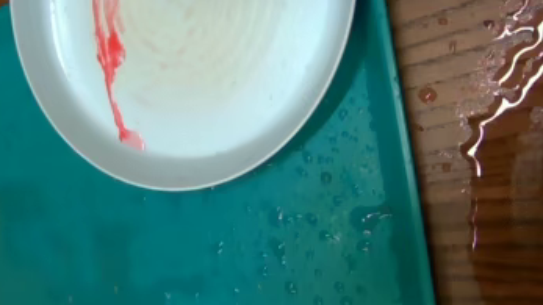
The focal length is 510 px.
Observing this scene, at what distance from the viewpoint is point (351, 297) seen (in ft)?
0.756

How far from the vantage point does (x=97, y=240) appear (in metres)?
0.284

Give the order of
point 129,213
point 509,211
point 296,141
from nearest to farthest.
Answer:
point 509,211
point 296,141
point 129,213

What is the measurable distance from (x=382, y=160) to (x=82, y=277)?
0.611 feet

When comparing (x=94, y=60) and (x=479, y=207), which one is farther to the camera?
(x=94, y=60)

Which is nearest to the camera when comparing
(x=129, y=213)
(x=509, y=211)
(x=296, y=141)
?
(x=509, y=211)

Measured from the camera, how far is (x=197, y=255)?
259mm

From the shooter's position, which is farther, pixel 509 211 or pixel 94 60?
pixel 94 60

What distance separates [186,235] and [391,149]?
0.111 metres

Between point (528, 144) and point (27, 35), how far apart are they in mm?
242

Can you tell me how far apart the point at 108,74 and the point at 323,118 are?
0.117 m

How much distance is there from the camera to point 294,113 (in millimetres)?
222

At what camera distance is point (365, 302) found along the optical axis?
22.8 centimetres

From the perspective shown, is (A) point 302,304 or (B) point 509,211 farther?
(A) point 302,304

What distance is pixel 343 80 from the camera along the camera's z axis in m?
0.229

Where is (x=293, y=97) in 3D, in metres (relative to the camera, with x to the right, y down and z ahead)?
(0.009, -0.024, 0.226)

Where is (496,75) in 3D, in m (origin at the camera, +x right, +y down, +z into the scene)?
(0.086, -0.029, 0.210)

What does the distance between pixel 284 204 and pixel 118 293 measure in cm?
11.5

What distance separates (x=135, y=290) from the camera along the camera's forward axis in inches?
10.83

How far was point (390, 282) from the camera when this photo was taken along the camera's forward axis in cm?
22.4

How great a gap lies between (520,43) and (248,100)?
110 millimetres

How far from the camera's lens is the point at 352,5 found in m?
0.203

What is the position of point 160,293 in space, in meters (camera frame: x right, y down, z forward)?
(-0.060, 0.076, 0.269)
